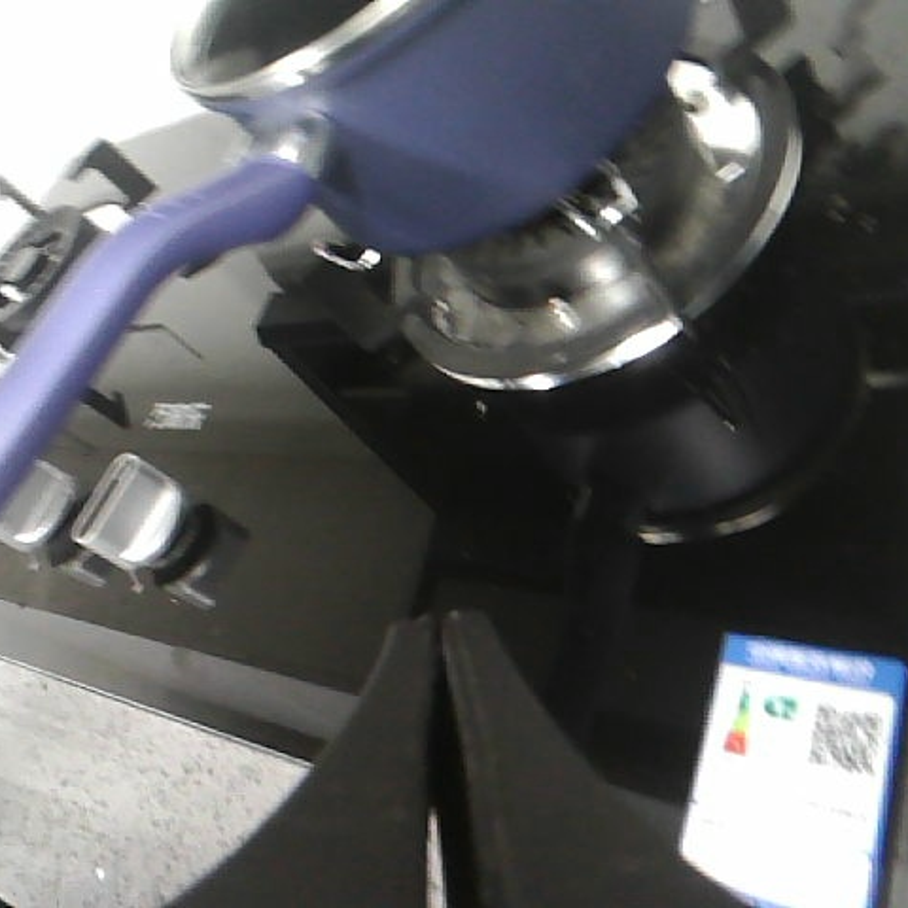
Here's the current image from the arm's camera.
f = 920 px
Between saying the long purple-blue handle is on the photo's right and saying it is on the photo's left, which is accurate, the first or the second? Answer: the second
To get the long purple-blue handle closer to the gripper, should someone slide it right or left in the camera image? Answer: right
